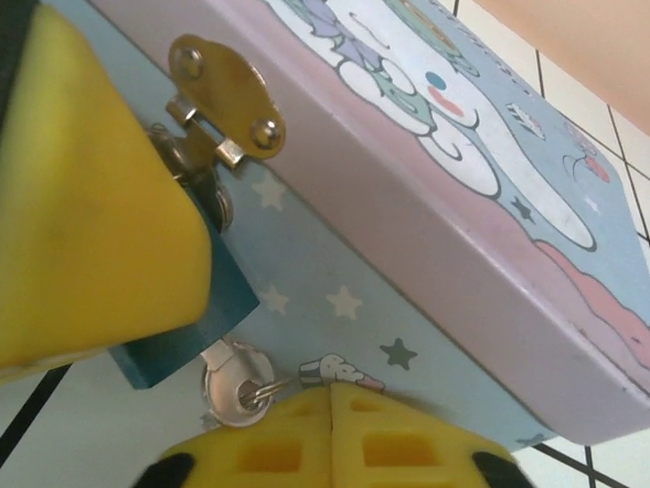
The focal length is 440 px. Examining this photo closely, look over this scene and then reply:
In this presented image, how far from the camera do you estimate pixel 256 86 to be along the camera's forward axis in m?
0.066

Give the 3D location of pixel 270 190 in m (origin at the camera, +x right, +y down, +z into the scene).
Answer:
(-0.009, -0.009, 0.074)

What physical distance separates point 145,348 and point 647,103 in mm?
585

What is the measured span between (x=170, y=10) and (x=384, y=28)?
0.162ft

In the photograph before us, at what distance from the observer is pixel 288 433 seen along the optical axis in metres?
0.070

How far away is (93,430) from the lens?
108 millimetres

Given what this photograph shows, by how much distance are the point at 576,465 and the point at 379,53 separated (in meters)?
0.185

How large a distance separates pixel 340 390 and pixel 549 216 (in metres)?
0.053

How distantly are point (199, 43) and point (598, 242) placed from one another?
0.282ft

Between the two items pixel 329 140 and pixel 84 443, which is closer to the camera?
pixel 329 140

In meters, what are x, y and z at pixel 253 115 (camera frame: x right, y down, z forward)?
(-0.011, -0.020, 0.068)

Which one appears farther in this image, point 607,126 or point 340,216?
point 607,126

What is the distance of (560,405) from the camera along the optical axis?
2.84 inches

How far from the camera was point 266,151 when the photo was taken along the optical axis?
2.74 inches

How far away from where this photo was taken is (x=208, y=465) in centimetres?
6.1

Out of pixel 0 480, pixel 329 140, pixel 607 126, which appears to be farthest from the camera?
pixel 607 126

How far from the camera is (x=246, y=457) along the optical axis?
7.1 cm

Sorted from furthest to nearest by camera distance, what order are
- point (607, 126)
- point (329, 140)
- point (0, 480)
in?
point (607, 126), point (0, 480), point (329, 140)

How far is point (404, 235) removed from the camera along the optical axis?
6.9 centimetres

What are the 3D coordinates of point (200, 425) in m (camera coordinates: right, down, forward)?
(-0.035, 0.051, 0.120)

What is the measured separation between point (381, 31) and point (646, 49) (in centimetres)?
49.6

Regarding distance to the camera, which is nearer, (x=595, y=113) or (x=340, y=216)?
(x=340, y=216)

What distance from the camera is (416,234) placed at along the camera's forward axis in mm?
68
